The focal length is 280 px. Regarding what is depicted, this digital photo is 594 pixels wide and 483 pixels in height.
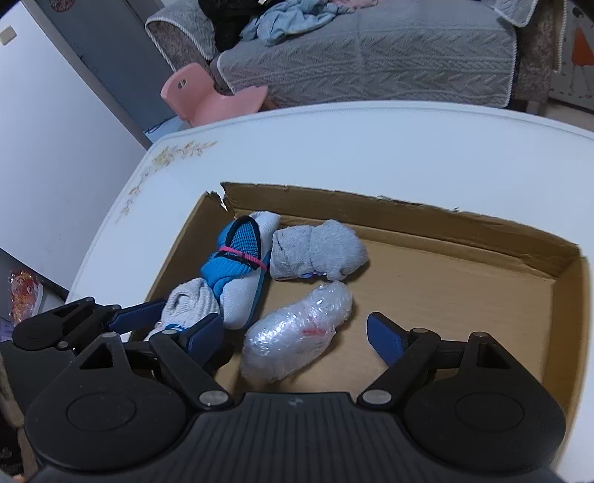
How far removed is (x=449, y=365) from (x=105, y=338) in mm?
120

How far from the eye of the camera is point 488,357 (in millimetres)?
74

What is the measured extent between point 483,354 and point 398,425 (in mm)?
52

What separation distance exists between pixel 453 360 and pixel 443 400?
3.5cm

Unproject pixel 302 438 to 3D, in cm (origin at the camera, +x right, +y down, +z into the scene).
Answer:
(0.1, 3.5, 4.6)

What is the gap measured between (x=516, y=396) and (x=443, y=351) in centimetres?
3.5

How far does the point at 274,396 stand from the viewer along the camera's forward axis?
5.8cm

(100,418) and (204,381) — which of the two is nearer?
(100,418)

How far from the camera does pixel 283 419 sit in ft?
0.167

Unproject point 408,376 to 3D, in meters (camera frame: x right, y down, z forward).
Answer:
(0.030, 0.032, 0.066)

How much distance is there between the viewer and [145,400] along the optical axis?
5.1 centimetres

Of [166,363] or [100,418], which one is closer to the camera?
[100,418]

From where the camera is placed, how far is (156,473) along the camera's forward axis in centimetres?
3.2

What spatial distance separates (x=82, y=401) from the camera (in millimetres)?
44

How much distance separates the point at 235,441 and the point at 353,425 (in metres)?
0.024

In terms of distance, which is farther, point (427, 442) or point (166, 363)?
point (166, 363)

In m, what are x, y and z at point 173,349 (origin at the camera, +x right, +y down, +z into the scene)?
(-0.040, 0.029, 0.079)

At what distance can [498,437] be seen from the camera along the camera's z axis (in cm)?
3.7

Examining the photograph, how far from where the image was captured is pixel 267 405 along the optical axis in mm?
56

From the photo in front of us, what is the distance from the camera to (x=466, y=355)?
7.4cm

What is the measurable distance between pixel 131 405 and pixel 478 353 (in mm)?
102
